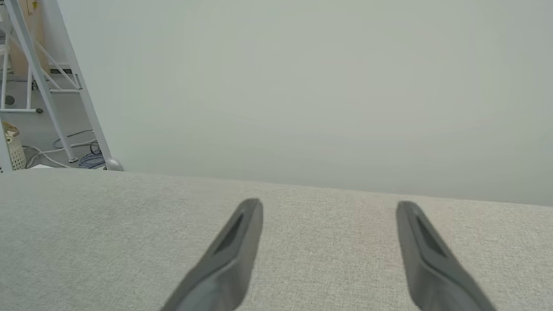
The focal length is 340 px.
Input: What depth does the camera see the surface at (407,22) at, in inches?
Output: 21.0 inches
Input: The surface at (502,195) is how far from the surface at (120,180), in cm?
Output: 67.7 centimeters
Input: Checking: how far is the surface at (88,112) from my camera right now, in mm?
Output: 853 millimeters
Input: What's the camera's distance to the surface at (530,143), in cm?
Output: 54.3 centimeters
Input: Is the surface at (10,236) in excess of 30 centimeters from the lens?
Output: yes
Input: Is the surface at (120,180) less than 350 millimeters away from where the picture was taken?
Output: no
